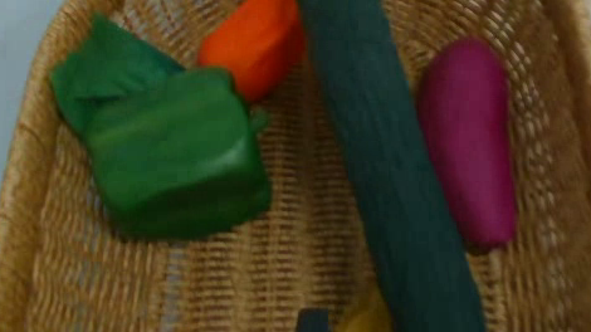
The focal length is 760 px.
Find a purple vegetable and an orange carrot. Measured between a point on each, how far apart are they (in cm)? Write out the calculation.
Purple vegetable: at (464, 84), depth ≈ 37.5 cm
Orange carrot: at (258, 43), depth ≈ 40.2 cm
Gap in the image plane ≈ 10.9 cm
Depth gap = 40.2 − 37.5 = 2.7 cm
Total distance = √(gap in the image plane² + depth gap²) = √(10.9² + 2.7²) = 11.2 cm
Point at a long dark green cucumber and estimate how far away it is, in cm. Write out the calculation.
Location: (428, 286)
Opposite edges: (357, 201), (435, 176)
Apparent size = √((435 − 357)² + (201 − 176)²) = 82 px
True size ≈ 3.1 cm
Depth = focal length × true size / apparent size = 760 × 3.1 / 82 = 28.7 cm
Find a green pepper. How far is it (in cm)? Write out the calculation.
Location: (176, 162)
Opposite edges: (95, 182), (254, 136)
Apparent size = √((254 − 95)² + (182 − 136)²) = 166 px
True size ≈ 7.5 cm
Depth = focal length × true size / apparent size = 760 × 7.5 / 166 = 34.3 cm
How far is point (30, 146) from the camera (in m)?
0.344
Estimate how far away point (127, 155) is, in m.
0.356
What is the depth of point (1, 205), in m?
0.324
